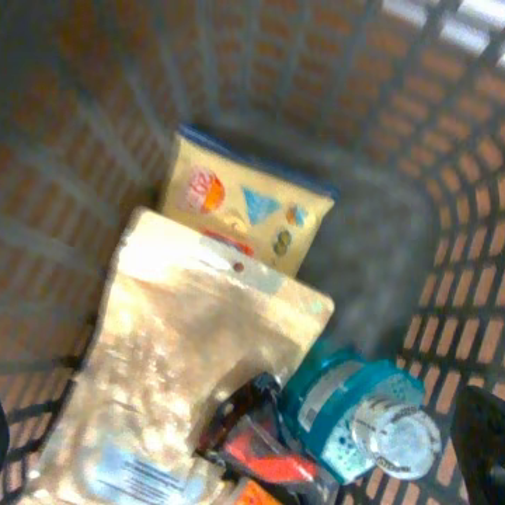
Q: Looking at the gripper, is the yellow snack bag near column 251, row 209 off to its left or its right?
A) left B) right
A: B
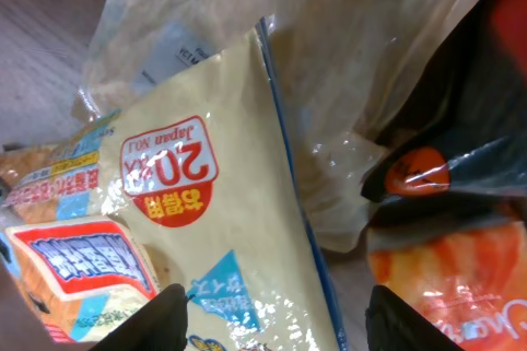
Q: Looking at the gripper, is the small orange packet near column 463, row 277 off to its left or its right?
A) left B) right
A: B
